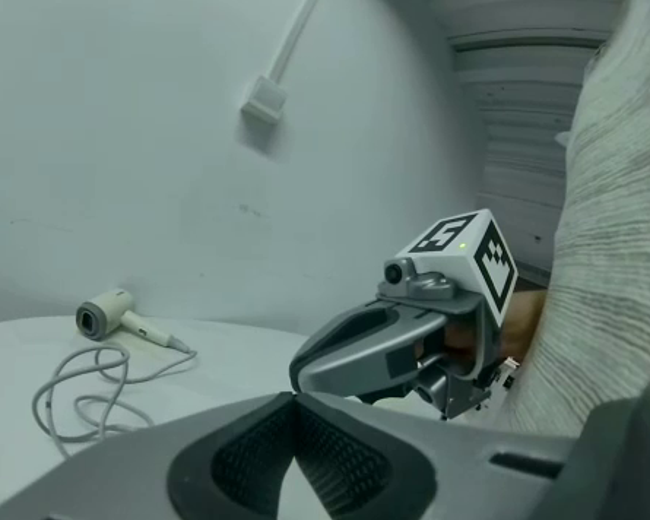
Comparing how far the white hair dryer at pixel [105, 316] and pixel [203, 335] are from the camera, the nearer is the white hair dryer at pixel [105, 316].
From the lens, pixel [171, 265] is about 0.431 metres away.
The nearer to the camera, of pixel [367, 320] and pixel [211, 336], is pixel [367, 320].
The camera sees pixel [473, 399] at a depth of 0.157 metres.
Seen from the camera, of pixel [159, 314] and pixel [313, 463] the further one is pixel [159, 314].
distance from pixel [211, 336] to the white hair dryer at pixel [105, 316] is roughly 0.233 metres
